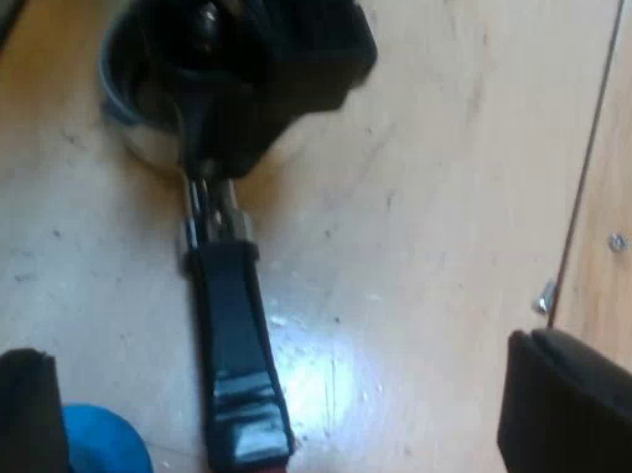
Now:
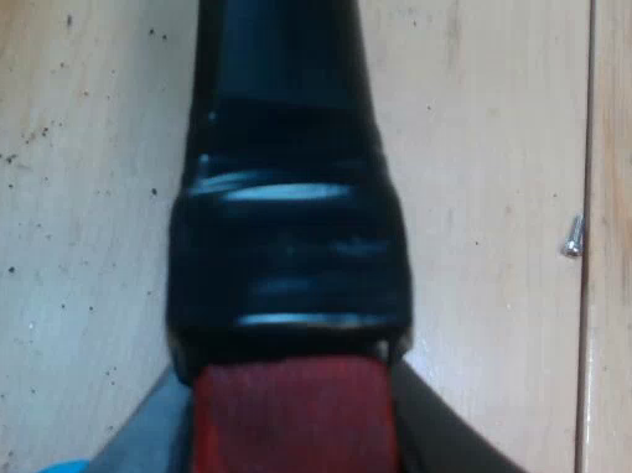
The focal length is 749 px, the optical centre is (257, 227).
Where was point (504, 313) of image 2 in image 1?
[474, 352]
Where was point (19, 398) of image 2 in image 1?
[42, 344]
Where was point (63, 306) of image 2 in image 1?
[95, 273]
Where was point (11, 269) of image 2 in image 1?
[56, 233]
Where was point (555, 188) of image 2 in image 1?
[537, 253]
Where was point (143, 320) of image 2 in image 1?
[161, 297]
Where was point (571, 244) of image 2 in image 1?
[542, 302]
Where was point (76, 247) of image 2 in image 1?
[115, 224]
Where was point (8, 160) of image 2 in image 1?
[70, 139]
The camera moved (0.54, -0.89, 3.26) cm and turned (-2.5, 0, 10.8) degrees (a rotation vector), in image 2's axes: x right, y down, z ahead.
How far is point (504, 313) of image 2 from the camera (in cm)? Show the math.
Same point in image 1: (474, 352)
Lens distortion: small
Without the rotation = (474, 352) rotated by (2.5, 0, -10.8) degrees = (489, 276)
Parallax in y = 276 - 313 = -37 px
Pixels from centre = 276 - 227 = 49 px
Depth = (focal length * move down - pixels from centre * move ahead) / parallax = (749 * (-0.89) - 49 * 3.26) / (-37) = (-666.61 - 159.74) / (-37) = -826.35 / (-37) = 22.3 cm
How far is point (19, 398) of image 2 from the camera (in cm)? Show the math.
Same point in image 1: (42, 344)
Lens distortion: small
Without the rotation = (42, 344) rotated by (2.5, 0, -10.8) degrees = (66, 349)
Parallax in y = 349 - 398 = -49 px
Pixels from centre = 349 - 227 = 122 px
Depth = (focal length * move down - pixels from centre * move ahead) / parallax = (749 * (-0.89) - 122 * 3.26) / (-49) = (-666.61 - 397.72) / (-49) = -1064.33 / (-49) = 21.7 cm
